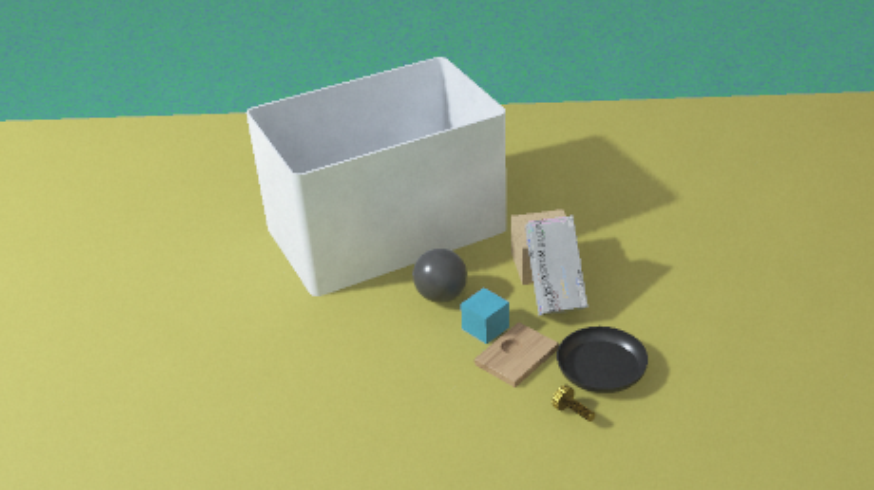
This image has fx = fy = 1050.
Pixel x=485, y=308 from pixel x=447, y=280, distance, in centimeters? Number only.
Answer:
5.3
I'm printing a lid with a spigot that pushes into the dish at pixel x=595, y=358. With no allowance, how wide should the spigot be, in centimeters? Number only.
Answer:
8.4
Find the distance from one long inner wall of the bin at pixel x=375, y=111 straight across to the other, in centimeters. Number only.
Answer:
14.8
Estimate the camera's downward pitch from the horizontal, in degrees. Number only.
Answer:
37
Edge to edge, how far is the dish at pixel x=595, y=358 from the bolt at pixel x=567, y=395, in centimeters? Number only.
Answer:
0.8
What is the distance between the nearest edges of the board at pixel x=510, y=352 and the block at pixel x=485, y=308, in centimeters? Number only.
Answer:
0.8
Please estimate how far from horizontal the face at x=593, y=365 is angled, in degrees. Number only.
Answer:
0
